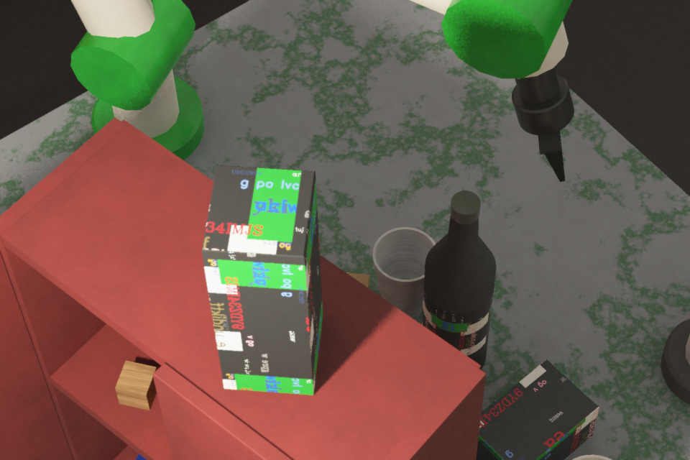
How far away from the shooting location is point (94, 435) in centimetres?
166.1

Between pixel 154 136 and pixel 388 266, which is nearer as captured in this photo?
pixel 388 266

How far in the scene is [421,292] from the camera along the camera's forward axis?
1.797 meters

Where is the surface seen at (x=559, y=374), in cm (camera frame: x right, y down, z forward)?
(23.7, 16.0, 172.4)

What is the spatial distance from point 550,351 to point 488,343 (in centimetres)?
7.3

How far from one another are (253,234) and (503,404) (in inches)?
27.40

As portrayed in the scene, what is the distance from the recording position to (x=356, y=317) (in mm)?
1266

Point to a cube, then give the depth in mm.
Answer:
(136,385), 1474 mm

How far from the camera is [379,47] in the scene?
2.091 m

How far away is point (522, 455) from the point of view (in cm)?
166.8

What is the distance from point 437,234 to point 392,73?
264 millimetres

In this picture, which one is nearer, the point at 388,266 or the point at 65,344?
the point at 65,344

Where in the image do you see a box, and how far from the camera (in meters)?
[537,419], 1.693 meters

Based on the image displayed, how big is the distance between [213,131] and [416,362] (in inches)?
32.98

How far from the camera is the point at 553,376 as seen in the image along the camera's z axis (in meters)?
1.723

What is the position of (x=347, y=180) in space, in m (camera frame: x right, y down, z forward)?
(0.003, -0.063, 1.965)

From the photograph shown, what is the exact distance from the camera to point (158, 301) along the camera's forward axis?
1.277 m

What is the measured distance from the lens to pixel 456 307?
5.461 feet

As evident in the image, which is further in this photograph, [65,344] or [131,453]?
[131,453]
